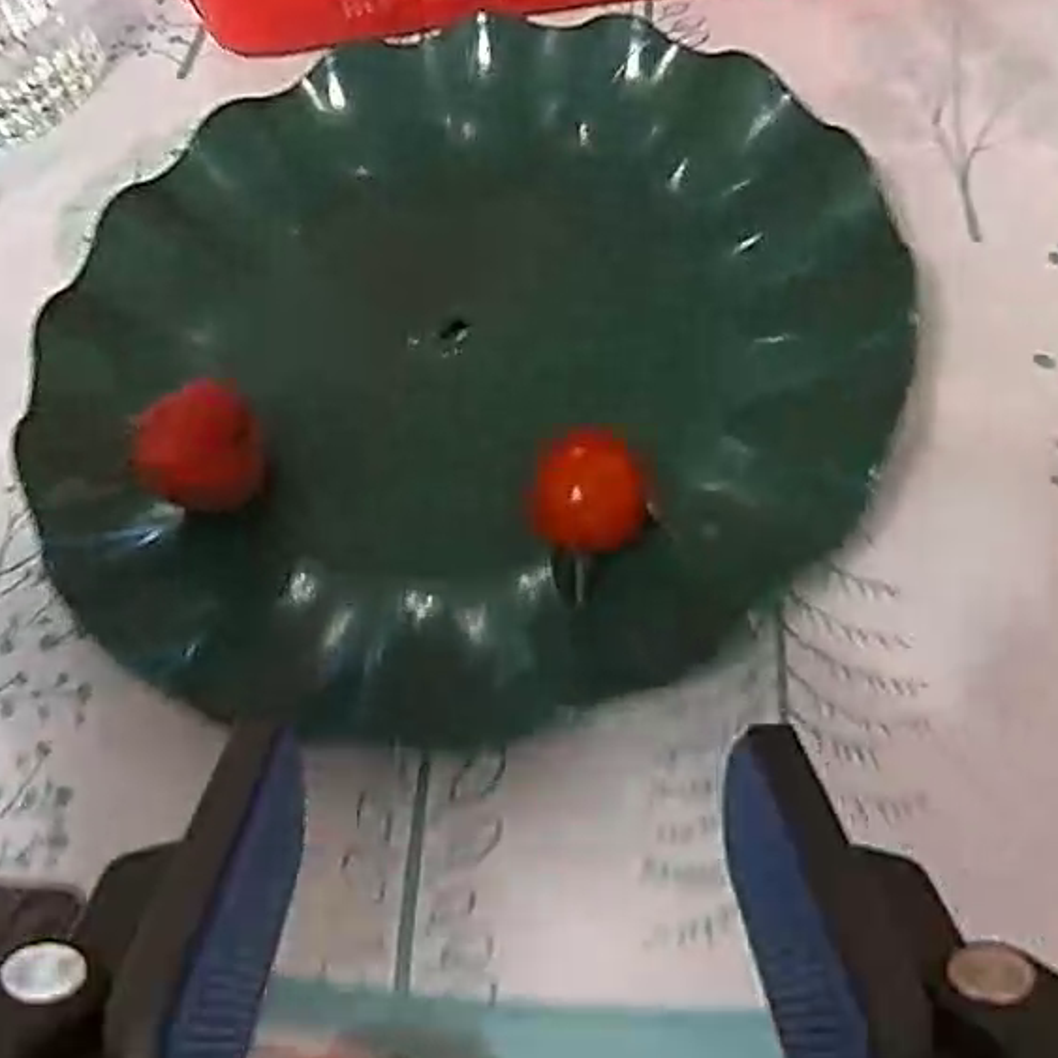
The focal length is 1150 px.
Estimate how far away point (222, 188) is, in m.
0.350
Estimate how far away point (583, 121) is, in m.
0.339
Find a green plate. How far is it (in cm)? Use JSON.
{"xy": [502, 233], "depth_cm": 32.7}
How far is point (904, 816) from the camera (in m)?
0.224
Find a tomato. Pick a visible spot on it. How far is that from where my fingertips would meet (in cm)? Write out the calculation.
Where the fingertips would meet: at (521, 768), depth ≈ 12.9 cm
Tomato: at (585, 495), depth ≈ 25.2 cm
Ahead = object depth - fingertip depth = 25.2 - 12.9 = 12.3 cm
Right of the fingertips ≈ 1.5 cm
Down from the fingertips ≈ -2.7 cm
Distance = √(ahead² + right² + down²) = √(12.3² + 1.5² + (-2.7)²) = 12.7 cm
